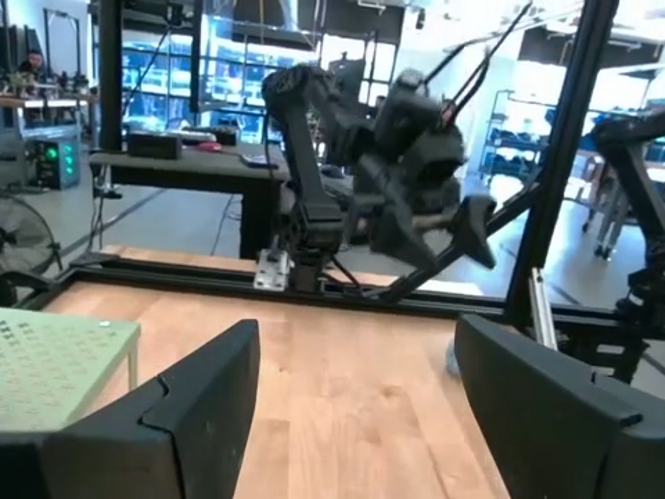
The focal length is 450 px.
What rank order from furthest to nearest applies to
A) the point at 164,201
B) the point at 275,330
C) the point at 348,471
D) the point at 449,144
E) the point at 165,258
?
the point at 164,201 → the point at 165,258 → the point at 275,330 → the point at 449,144 → the point at 348,471

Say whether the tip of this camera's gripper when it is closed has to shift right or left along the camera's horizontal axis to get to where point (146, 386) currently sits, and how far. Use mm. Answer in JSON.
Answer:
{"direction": "left", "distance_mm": 35}

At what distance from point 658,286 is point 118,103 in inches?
43.44

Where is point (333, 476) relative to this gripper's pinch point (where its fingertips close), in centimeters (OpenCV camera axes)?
(-0.5, 18.2, 28.8)

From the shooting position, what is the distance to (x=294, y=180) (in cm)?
73.0

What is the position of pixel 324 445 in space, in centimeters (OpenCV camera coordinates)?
(-0.8, 19.0, 43.2)

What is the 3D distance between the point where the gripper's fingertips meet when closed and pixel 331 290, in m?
0.660

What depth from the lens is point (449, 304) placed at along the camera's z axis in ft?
2.554

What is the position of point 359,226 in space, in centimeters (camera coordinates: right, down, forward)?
(2.7, -2.3, 46.5)

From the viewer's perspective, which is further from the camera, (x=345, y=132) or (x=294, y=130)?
(x=294, y=130)

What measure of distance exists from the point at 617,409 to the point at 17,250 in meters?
2.630

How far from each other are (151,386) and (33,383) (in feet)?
0.799

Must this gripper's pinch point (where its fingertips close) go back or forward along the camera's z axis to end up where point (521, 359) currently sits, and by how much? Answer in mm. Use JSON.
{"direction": "back", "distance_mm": 29}

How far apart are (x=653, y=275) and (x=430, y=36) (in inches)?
193.30

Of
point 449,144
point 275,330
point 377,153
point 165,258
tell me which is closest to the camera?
point 449,144

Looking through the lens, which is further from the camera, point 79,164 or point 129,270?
point 79,164

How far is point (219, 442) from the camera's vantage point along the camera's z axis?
75 mm

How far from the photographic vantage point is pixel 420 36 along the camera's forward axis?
16.319 ft

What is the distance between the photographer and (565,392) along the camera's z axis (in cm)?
6.8

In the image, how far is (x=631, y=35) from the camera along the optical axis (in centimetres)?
494.7

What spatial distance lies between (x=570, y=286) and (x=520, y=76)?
2.652 m

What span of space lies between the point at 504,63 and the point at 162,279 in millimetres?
5171

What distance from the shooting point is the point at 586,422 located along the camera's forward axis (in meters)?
0.064

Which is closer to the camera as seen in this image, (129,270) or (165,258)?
(129,270)

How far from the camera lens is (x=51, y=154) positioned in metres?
4.286

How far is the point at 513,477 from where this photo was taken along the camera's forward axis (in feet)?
0.274

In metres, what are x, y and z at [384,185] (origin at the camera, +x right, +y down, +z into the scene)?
(0.058, -0.072, 0.510)
